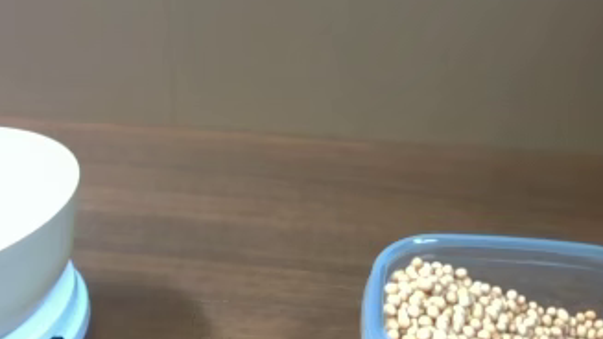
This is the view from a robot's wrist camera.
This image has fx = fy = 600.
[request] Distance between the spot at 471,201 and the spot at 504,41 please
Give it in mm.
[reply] 168 mm.
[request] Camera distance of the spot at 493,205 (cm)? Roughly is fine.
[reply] 51 cm.
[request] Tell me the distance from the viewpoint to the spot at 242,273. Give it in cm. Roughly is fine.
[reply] 43 cm.
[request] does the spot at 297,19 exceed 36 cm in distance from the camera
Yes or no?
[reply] Yes.
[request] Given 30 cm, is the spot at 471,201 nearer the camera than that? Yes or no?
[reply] No.
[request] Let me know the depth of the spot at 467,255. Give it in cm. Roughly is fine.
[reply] 33 cm.
